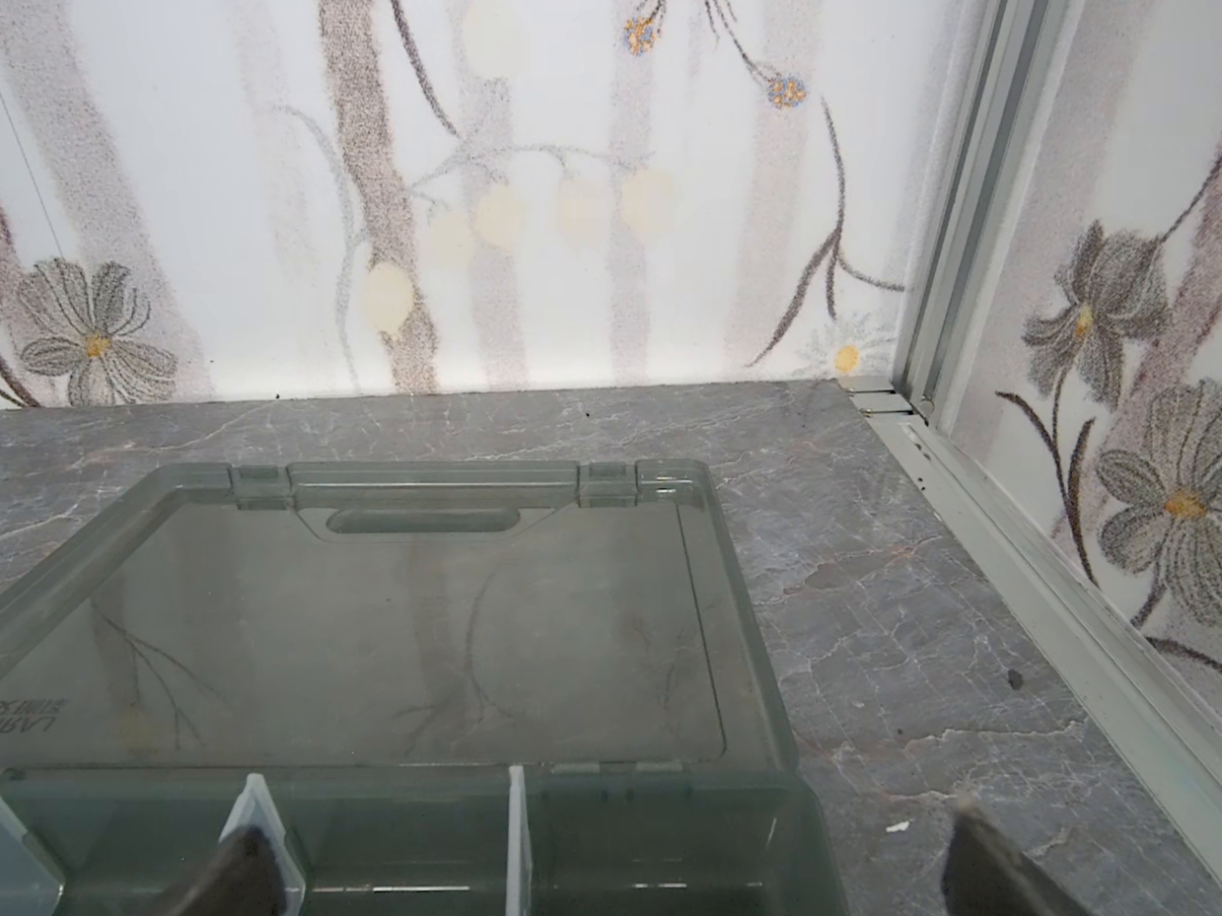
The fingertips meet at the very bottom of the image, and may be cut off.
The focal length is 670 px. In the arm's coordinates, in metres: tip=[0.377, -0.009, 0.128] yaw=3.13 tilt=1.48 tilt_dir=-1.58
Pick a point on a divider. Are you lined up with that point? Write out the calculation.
Divider: at (516, 900)
Going straight down, the gripper lands: below the image
Gap right in the image: about -0.023 m
Gap up in the image: about 0.028 m
Image right, in the arm's axes = (cos(yaw), sin(yaw)) = (cos(3.13), sin(3.13)) = (-1.000, 0.012)
Image up, in the arm's axes = (-sin(yaw), cos(yaw)) = (-0.012, -1.000)
Move = gap right * image right + gap up * image up = -0.023 * (-1.000, 0.012) + 0.028 * (-0.012, -1.000) = (0.023, -0.028) m
New position = tip + move = (0.377, -0.009) + (0.023, -0.028) = (0.400, -0.037) m
Distance to move = sqrt(0.023^2 + (-0.028)^2) = 0.036 m
Lined up (within 0.02 m)? 0.036 >= 0.02, so no
